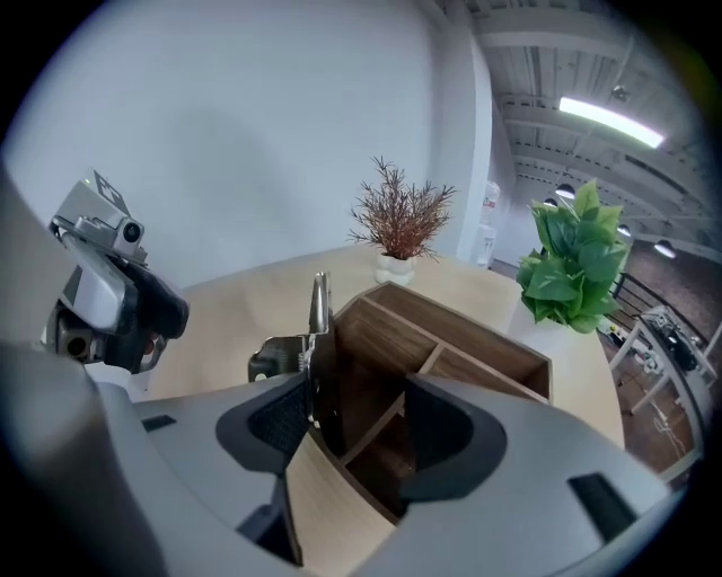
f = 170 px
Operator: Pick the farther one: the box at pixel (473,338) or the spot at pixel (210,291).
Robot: The spot at pixel (210,291).
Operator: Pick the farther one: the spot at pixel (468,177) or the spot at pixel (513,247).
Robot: The spot at pixel (513,247).
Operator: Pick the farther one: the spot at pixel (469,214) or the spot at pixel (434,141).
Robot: The spot at pixel (469,214).
